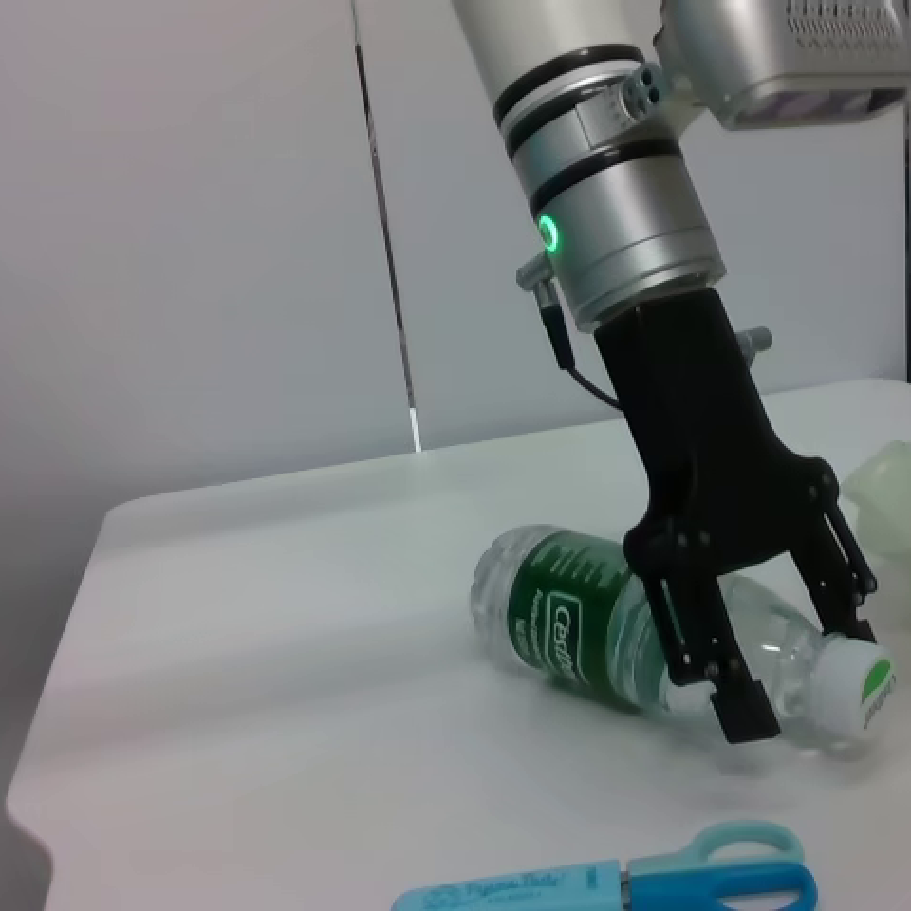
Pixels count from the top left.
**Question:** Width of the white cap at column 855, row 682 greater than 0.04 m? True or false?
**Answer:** false

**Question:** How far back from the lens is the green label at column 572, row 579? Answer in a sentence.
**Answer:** The estimated depth of the green label at column 572, row 579 from the camera is 0.454 m.

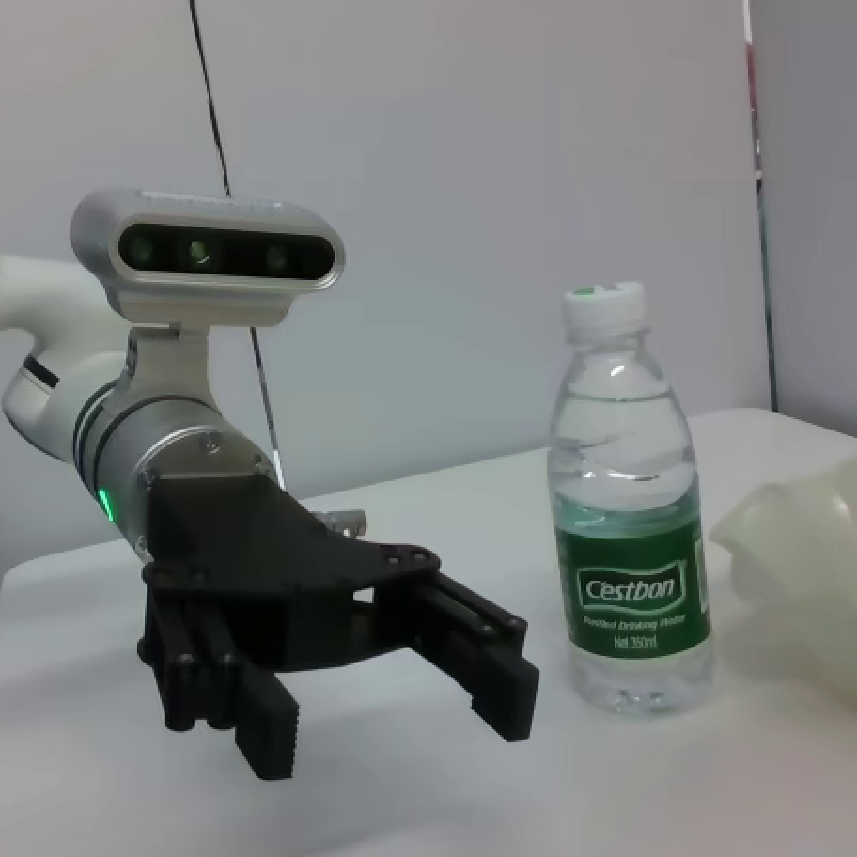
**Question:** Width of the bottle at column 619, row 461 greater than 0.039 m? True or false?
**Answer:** true

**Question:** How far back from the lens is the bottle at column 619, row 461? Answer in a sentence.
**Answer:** The estimated depth of the bottle at column 619, row 461 from the camera is 0.455 m.

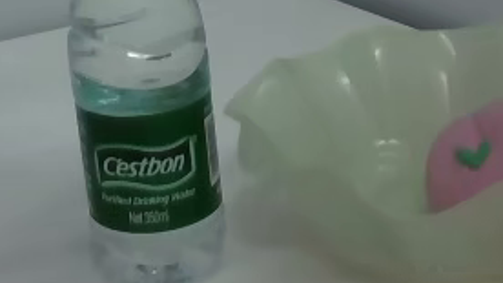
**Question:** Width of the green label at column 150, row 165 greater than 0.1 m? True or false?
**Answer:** false

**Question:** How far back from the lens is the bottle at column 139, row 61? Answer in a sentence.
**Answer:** The estimated depth of the bottle at column 139, row 61 from the camera is 0.450 m.

